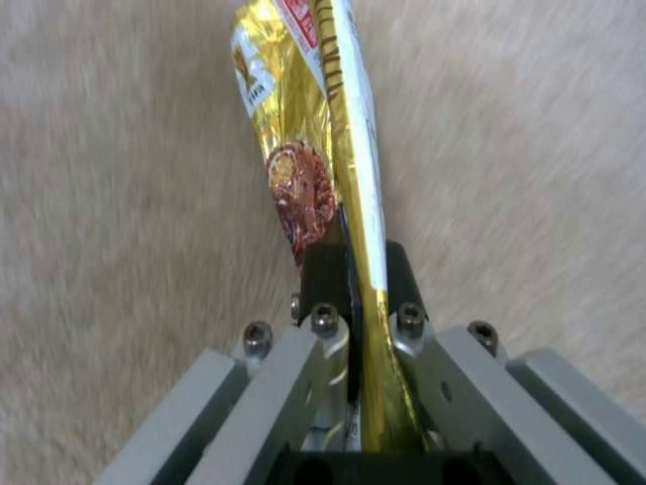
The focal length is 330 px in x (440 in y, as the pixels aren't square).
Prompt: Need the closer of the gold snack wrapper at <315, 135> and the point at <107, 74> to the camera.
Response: the gold snack wrapper at <315, 135>

